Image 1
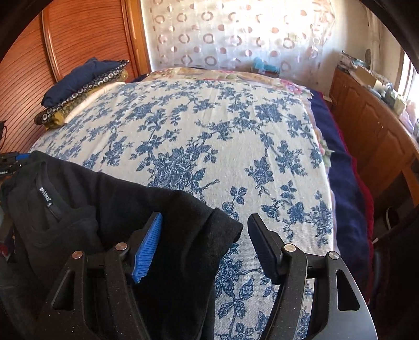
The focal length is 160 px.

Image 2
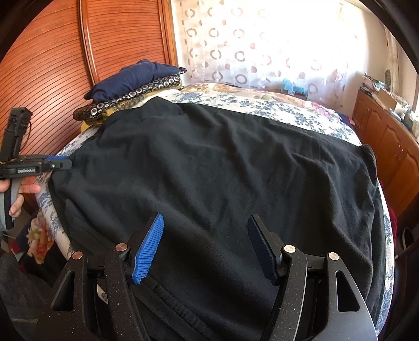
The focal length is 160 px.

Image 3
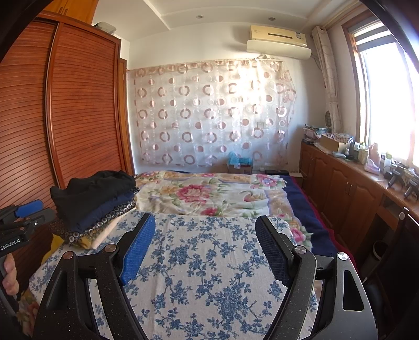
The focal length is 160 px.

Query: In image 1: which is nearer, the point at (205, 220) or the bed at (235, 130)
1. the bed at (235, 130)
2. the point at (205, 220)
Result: 2
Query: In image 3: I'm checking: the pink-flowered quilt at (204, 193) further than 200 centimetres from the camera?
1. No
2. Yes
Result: 1
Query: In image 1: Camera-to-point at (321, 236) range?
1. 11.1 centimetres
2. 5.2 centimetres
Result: 1
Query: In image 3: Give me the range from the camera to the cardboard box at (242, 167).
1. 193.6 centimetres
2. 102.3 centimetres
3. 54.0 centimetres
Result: 1
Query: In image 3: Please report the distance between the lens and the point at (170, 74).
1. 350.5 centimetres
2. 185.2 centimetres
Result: 2
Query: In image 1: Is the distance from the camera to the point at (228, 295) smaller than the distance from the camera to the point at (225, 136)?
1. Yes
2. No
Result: 1
